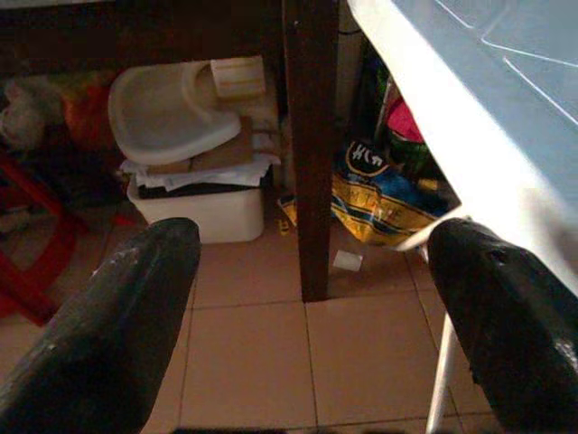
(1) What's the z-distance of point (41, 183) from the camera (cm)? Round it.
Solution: 91 centimeters.
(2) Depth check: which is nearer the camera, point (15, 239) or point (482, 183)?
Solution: Point (482, 183).
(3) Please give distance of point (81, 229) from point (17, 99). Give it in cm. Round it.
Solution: 36 centimeters.
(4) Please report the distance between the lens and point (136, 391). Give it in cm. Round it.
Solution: 7 centimeters.
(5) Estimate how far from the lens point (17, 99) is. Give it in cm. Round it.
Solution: 94 centimeters.
